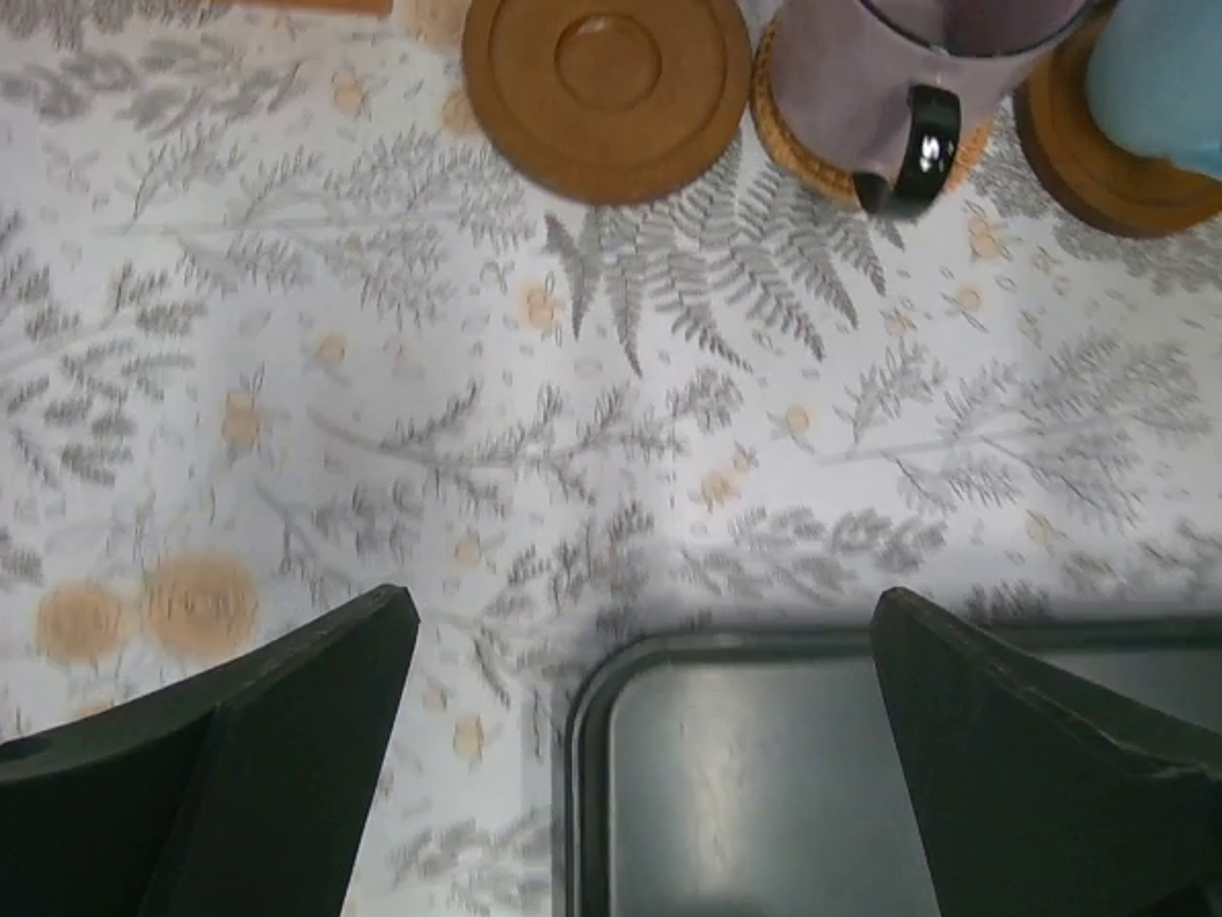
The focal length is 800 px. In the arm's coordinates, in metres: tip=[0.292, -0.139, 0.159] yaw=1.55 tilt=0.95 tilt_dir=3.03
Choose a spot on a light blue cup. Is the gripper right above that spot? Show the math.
Light blue cup: at (1186, 76)
Spot straight below the gripper: (596, 580)
Gap right in the picture ≈ 0.196 m
Gap up in the picture ≈ 0.173 m
Picture right, in the arm's axes = (cos(yaw), sin(yaw)) = (cos(1.55), sin(1.55)) = (0.021, 1.000)
Picture up, in the arm's axes = (-sin(yaw), cos(yaw)) = (-1.000, 0.021)
Move = gap right × picture right + gap up × picture up = 0.196 × (0.021, 1.000) + 0.173 × (-1.000, 0.021) = (-0.169, 0.200) m
Target = tip + move = (0.292, -0.139) + (-0.169, 0.200) = (0.123, 0.061) m
Length of the move = √((-0.169)² + 0.200²) = 0.262 m
Lined up (within 0.02 m)? 0.262 ≥ 0.02, so no
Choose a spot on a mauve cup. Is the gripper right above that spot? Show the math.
Mauve cup: at (882, 83)
Spot straight below the gripper: (596, 580)
Gap right in the picture ≈ 0.082 m
Gap up in the picture ≈ 0.154 m
Picture right, in the arm's axes = (cos(yaw), sin(yaw)) = (cos(1.55), sin(1.55)) = (0.021, 1.000)
Picture up, in the arm's axes = (-sin(yaw), cos(yaw)) = (-1.000, 0.021)
Move = gap right × picture right + gap up × picture up = 0.082 × (0.021, 1.000) + 0.154 × (-1.000, 0.021) = (-0.152, 0.085) m
Target = tip + move = (0.292, -0.139) + (-0.152, 0.085) = (0.140, -0.054) m
Length of the move = √((-0.152)² + 0.085²) = 0.174 m
Lined up (within 0.02 m)? 0.174 ≥ 0.02, so no
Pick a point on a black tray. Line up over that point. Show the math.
Black tray: at (722, 749)
Spot straight below the gripper: (596, 580)
Gap right in the picture ≈ 0.047 m
Gap up in the picture ≈ -0.064 m
Picture right, in the arm's axes = (cos(yaw), sin(yaw)) = (cos(1.55), sin(1.55)) = (0.021, 1.000)
Picture up, in the arm's axes = (-sin(yaw), cos(yaw)) = (-1.000, 0.021)
Move = gap right × picture right + gap up × picture up = 0.047 × (0.021, 1.000) + (-0.064) × (-1.000, 0.021) = (0.065, 0.046) m
Target = tip + move = (0.292, -0.139) + (0.065, 0.046) = (0.357, -0.093) m
Length of the move = √(0.065² + 0.046²) = 0.080 m
Lined up before moving (within 0.02 m)? 0.080 ≥ 0.02, so no
